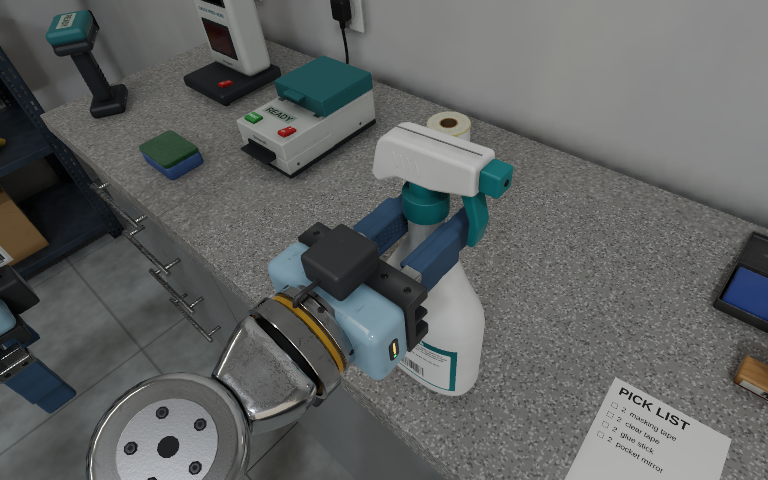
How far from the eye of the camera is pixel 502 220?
2.137 feet

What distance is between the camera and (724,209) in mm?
639

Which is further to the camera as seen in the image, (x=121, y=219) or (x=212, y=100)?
(x=121, y=219)

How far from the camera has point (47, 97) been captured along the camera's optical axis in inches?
78.51

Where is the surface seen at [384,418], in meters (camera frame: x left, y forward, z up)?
(-0.001, 0.488, -0.185)

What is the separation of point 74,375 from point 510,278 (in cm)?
156.6

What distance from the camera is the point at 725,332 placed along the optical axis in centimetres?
50.7

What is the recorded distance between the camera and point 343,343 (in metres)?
0.27

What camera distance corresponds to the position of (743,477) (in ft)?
1.34

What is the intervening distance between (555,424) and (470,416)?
81mm

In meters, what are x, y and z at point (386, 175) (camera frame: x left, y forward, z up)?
(-0.002, 0.320, 0.044)

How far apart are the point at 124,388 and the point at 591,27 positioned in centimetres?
159.2

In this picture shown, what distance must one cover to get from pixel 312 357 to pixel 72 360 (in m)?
1.71

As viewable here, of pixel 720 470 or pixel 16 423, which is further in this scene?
pixel 16 423

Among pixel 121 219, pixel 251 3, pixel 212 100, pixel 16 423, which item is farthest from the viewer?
pixel 121 219

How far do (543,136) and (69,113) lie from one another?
93.3cm

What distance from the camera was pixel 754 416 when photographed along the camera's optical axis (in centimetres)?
44.4

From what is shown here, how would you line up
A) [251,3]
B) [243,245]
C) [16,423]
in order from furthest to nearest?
[16,423], [251,3], [243,245]

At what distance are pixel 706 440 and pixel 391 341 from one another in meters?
0.36

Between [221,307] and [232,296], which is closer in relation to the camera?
[232,296]

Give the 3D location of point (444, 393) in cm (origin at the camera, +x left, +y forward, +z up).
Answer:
(-5.8, 44.7, -14.6)

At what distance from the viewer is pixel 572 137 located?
2.413ft

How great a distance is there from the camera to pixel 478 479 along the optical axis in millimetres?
426
